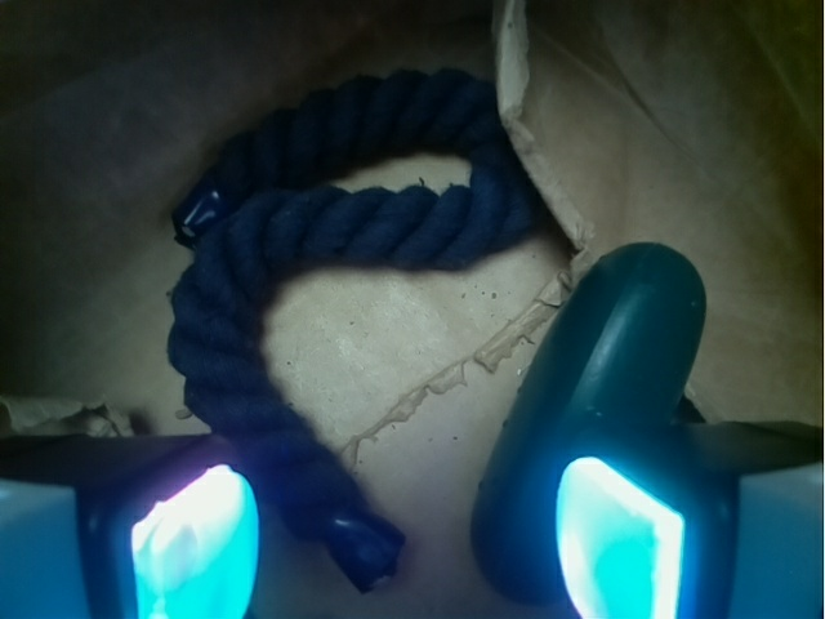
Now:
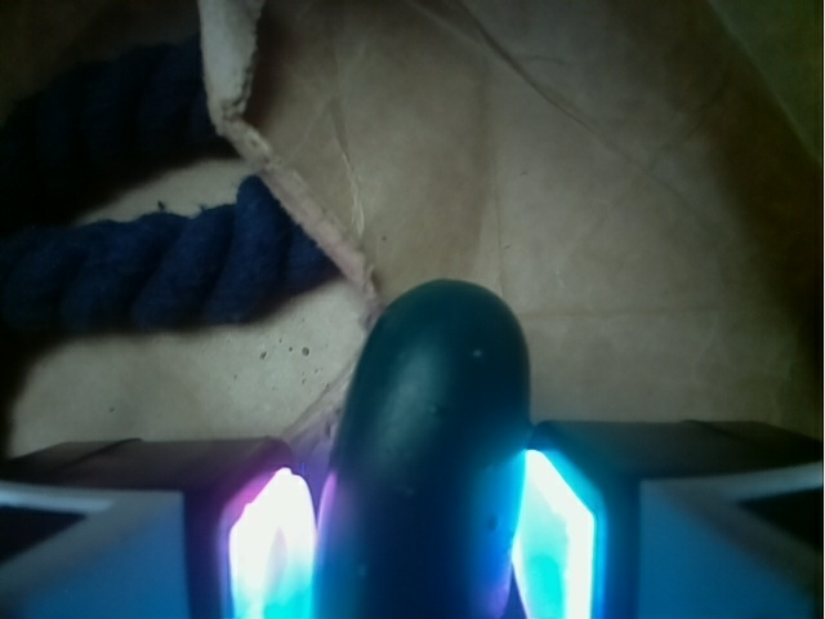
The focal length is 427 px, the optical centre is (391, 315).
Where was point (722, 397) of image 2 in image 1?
[780, 353]
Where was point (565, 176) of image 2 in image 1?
[679, 192]
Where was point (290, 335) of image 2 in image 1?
[483, 284]
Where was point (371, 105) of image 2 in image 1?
[558, 129]
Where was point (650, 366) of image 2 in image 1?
[734, 326]
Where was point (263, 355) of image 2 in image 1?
[464, 295]
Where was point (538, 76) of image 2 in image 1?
[664, 122]
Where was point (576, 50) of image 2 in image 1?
[694, 108]
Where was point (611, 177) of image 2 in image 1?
[711, 197]
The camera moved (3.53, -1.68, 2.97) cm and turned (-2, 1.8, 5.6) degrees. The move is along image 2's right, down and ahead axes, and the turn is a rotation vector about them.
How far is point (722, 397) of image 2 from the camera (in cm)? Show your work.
In image 1: (780, 353)
Lens distortion: too large to triangulate
Depth by eye ≈ 6.6 cm
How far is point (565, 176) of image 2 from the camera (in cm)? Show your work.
In image 1: (679, 192)
Lens distortion: too large to triangulate
Depth by eye ≈ 7.5 cm
